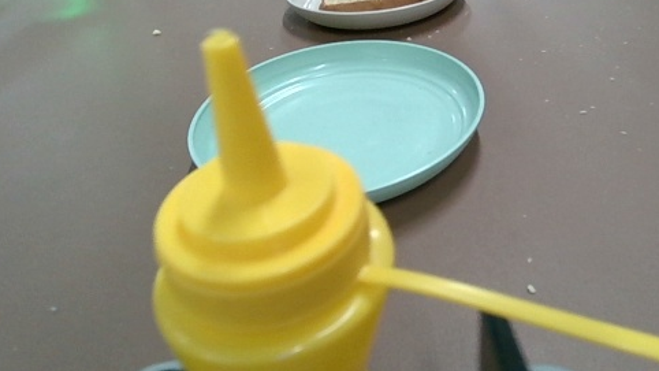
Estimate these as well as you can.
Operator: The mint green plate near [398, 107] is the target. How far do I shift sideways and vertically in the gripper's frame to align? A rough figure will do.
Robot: right 1 centimetre / up 6 centimetres
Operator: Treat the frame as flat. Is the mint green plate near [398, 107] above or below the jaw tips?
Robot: above
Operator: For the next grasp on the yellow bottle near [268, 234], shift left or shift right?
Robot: left
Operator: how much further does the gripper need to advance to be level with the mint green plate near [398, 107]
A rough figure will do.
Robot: ~23 centimetres
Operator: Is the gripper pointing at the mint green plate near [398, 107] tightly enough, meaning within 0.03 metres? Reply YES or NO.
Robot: NO
